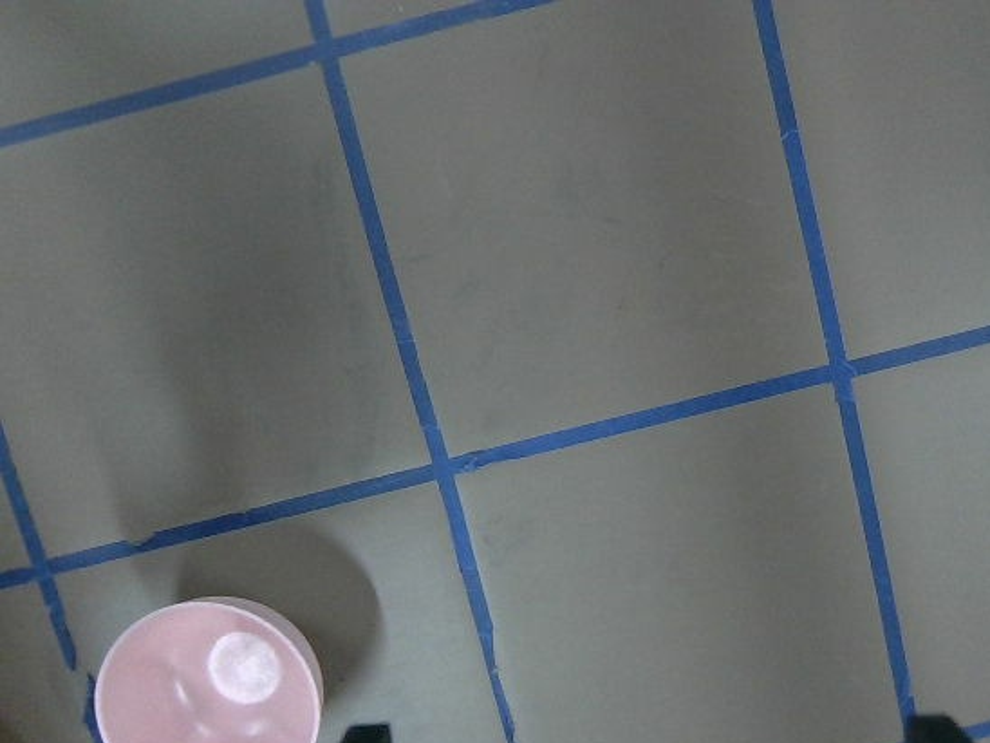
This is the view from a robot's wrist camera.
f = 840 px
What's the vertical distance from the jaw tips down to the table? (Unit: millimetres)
326 mm

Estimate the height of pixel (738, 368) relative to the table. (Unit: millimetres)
0 mm

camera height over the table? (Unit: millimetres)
476 mm

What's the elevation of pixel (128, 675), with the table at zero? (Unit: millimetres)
35 mm

